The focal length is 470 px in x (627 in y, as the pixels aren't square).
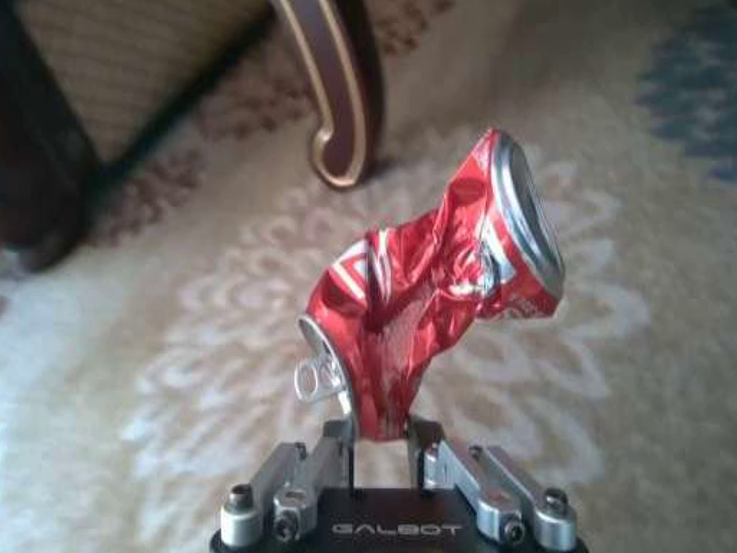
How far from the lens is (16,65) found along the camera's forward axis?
0.633m

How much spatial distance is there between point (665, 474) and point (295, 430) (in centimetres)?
23.4

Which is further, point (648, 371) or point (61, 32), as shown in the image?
point (61, 32)

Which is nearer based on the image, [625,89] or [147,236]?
[625,89]

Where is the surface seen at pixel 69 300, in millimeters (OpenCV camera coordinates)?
(-394, 24, 604)

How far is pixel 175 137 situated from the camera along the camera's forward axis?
88.0 centimetres

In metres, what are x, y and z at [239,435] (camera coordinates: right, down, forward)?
(-0.101, 0.093, 0.361)

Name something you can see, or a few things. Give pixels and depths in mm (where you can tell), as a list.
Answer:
- crushed red drink can [431,308]
- patterned carpet [108,348]: 502 mm

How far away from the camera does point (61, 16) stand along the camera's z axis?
27.06 inches

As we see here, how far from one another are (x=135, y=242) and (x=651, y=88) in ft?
2.101

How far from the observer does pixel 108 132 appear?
2.490 ft

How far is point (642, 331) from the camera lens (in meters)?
0.302

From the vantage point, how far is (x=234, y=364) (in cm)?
41.6

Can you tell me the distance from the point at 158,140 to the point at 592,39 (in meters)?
0.743

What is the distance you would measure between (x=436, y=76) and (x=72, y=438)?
0.535 m

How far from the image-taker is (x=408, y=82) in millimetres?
667

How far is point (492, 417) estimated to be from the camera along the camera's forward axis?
29.9cm
